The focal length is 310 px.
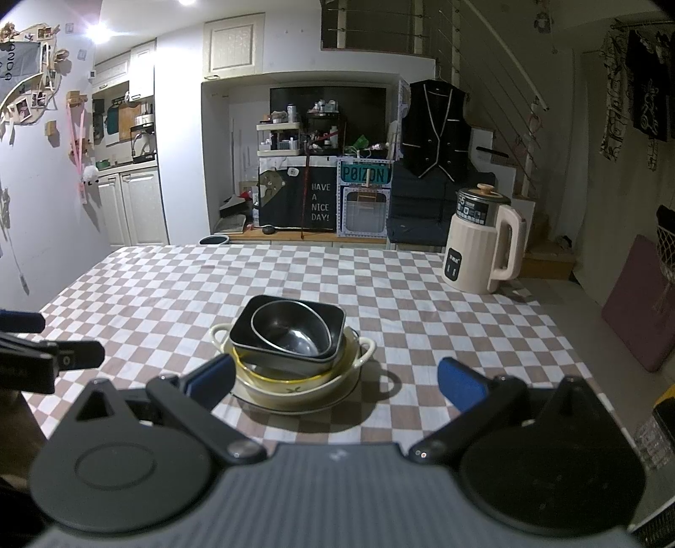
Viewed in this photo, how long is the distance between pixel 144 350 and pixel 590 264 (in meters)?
3.050

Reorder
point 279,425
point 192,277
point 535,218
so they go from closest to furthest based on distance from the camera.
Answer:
1. point 279,425
2. point 192,277
3. point 535,218

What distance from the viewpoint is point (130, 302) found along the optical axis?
1.899 ft

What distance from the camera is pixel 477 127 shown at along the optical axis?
1.824 m

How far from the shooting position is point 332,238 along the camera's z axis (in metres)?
2.319

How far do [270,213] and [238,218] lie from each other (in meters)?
0.338

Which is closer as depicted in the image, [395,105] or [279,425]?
[279,425]

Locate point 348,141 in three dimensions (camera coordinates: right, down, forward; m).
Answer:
(0.080, -1.127, 2.282)

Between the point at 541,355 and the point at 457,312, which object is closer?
the point at 541,355

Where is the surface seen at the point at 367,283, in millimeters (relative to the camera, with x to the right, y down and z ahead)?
(63, -6, 674)

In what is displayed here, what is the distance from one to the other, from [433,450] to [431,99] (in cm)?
218.6

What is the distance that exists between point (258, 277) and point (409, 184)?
5.318 feet

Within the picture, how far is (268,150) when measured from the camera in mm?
2106

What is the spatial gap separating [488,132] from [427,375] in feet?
6.740

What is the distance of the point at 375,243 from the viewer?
230.3 centimetres

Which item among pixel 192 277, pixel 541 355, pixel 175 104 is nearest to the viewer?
pixel 541 355

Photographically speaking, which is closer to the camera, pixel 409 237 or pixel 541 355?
pixel 541 355

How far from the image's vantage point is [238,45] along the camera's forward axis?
63.40 inches

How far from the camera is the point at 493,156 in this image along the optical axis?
1907mm

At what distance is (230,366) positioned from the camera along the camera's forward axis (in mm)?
122

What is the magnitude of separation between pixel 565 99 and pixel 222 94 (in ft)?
9.504

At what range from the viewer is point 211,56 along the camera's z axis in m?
1.643

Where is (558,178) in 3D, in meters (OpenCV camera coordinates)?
(1.925, -0.933, 2.139)
